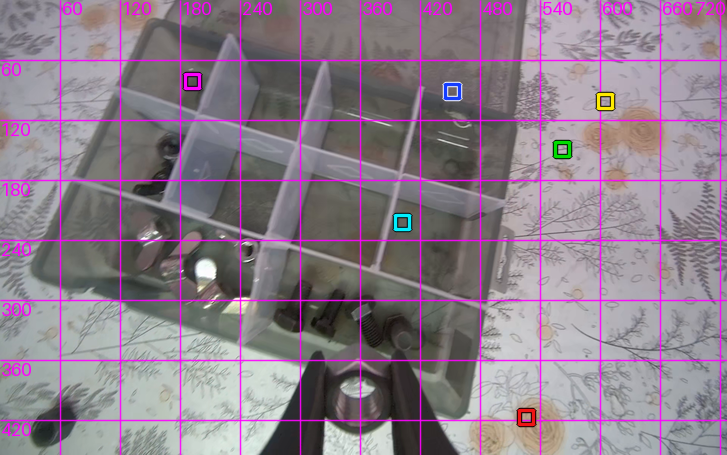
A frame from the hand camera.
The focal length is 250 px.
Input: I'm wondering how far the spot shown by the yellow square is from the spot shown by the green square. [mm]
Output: 66
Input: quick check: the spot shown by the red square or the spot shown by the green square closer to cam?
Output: spot shown by the red square
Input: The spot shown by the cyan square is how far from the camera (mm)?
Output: 223
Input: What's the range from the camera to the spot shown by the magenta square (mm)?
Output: 244
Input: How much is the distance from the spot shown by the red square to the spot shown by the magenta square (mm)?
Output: 397
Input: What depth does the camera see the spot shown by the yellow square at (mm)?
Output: 245
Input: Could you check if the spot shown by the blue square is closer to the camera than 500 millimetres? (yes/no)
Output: Yes.
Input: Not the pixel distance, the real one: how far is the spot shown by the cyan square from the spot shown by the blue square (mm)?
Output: 131
